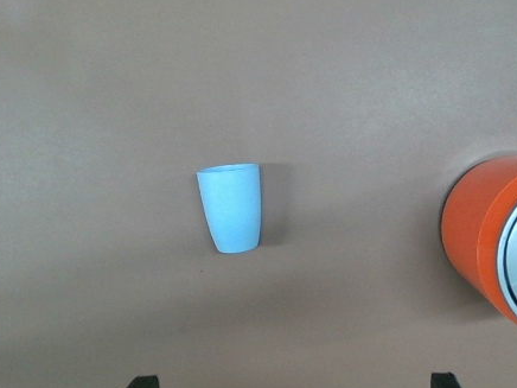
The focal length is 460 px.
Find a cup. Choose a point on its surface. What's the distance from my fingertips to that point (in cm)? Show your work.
Where the fingertips would meet: pixel (296, 381), depth ≈ 16.4 cm
Cup: pixel (230, 188), depth ≈ 55.6 cm
Ahead = object depth - fingertip depth = 55.6 - 16.4 = 39.2 cm
Right of the fingertips ≈ -10.5 cm
Down from the fingertips ≈ -9.1 cm
Distance = √(ahead² + right² + down²) = √(39.2² + (-10.5)² + (-9.1)²) = 41.6 cm
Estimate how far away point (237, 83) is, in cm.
60.9
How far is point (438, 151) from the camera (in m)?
0.609
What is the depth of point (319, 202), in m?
0.627
